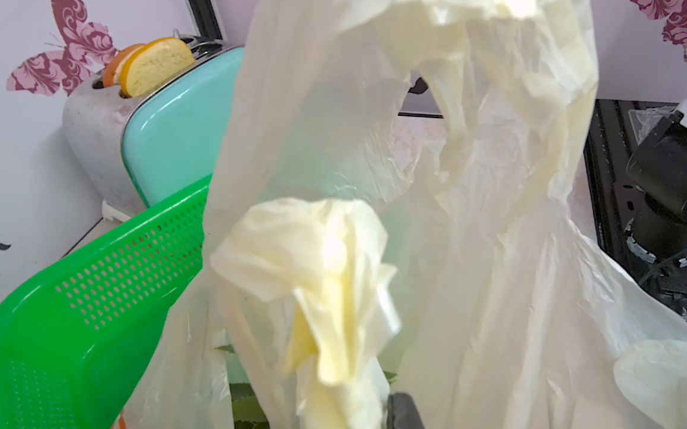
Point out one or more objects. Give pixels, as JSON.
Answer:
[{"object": "strap", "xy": [333, 345]}]

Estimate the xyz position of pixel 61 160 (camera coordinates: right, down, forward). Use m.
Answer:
(-0.419, -0.078, 0.621)

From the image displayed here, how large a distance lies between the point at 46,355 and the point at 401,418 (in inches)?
18.88

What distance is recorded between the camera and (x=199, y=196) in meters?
0.497

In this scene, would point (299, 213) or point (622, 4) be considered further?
point (622, 4)

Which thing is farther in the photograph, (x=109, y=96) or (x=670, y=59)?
(x=670, y=59)

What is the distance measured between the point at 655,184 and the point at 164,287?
551 millimetres

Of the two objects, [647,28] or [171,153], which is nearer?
[171,153]

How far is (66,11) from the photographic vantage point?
59.4cm

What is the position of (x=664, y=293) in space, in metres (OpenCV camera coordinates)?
(0.332, 0.076, 0.400)

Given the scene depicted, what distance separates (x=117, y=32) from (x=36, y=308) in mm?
449

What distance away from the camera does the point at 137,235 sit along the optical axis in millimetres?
469

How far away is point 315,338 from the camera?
74 millimetres

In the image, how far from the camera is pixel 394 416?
0.261 feet

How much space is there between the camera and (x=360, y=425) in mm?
75

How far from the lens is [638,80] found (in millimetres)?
634

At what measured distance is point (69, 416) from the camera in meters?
0.403

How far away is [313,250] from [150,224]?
45.4 centimetres
